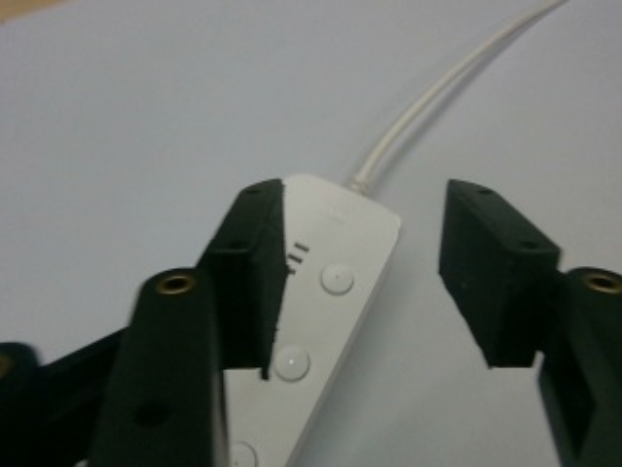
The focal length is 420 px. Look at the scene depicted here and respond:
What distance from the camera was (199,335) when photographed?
0.065 meters

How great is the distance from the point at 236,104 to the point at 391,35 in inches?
5.23

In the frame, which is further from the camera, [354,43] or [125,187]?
[354,43]

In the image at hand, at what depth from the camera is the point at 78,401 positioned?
69 millimetres

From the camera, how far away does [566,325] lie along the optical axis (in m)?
0.070

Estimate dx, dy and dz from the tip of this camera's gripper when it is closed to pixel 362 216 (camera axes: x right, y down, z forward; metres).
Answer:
(0.009, -0.010, 0.099)

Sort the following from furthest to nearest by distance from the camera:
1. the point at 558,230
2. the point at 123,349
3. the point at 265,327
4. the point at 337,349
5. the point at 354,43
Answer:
1. the point at 354,43
2. the point at 558,230
3. the point at 337,349
4. the point at 265,327
5. the point at 123,349

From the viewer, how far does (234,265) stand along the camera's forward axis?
8.0 cm

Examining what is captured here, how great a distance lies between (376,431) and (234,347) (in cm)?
13.4

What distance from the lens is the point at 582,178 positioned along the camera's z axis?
0.252 metres

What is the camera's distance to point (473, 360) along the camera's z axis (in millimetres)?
204

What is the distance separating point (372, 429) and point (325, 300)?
63mm

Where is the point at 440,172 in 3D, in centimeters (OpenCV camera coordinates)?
(8.1, -3.8, 25.8)

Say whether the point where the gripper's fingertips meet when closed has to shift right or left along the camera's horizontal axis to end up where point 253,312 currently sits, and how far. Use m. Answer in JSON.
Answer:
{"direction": "left", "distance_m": 0.028}

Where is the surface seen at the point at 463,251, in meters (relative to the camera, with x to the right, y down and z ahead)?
(0.035, 0.004, 0.095)

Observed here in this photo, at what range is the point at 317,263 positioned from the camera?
19.9 cm

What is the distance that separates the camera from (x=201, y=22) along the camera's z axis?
33.5 cm

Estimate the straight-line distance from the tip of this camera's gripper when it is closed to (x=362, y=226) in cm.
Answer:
9.7

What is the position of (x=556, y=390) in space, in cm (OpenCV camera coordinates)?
(4.3, 2.7, 7.1)

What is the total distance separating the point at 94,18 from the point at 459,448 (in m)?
0.389

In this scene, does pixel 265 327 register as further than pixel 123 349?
Yes

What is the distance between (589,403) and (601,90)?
1.000 feet

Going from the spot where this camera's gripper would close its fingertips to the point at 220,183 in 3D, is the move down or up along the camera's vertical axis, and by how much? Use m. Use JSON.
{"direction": "up", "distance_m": 0.032}

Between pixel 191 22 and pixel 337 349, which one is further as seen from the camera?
pixel 191 22

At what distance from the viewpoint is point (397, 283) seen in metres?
0.225

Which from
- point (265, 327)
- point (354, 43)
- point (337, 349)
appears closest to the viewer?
point (265, 327)

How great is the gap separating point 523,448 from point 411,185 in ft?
0.489
